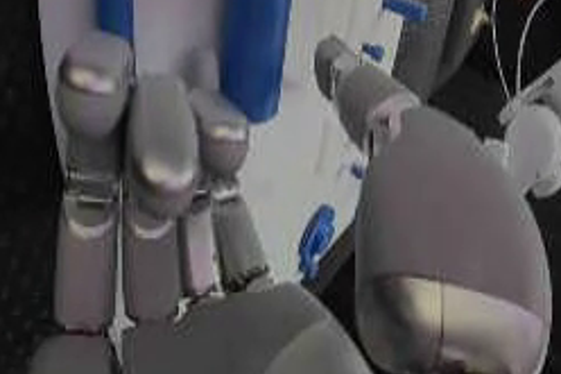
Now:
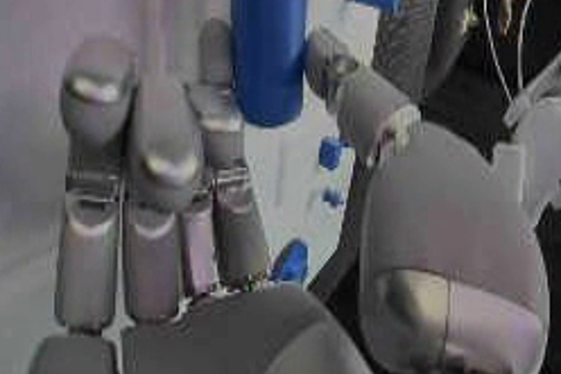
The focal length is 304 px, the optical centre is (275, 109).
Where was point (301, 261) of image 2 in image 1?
[329, 225]
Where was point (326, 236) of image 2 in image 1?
[346, 208]
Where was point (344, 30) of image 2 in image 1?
[376, 34]
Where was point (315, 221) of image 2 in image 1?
[340, 192]
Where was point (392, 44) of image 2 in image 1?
[411, 42]
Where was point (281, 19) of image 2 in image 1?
moved
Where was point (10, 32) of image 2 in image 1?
[164, 29]
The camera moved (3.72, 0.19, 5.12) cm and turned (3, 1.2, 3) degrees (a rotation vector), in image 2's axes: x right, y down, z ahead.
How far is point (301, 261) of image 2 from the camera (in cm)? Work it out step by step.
Match in image 1: (329, 225)
Lens distortion: too large to triangulate
Estimated depth: about 29.2 cm
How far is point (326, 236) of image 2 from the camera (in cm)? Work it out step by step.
Match in image 1: (346, 208)
Lens distortion: too large to triangulate
Estimated depth: about 38.0 cm
